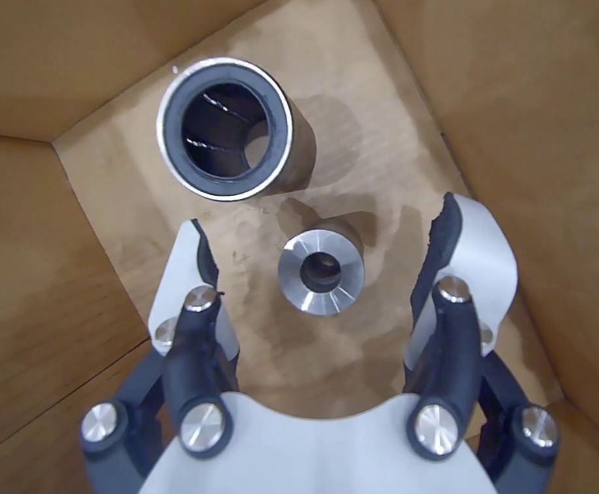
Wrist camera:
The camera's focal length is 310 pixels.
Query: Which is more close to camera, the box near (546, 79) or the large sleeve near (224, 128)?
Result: Going with the box.
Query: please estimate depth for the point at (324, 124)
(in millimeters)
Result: Roughly 169 millimeters.
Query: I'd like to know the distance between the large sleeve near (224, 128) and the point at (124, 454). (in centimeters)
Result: They're about 12.3 centimeters apart.
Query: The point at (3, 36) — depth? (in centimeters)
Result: 11.6 centimeters or so.
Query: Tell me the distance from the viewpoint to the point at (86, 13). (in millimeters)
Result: The depth is 124 millimeters.
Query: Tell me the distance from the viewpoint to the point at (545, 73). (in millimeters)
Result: About 65 millimeters.
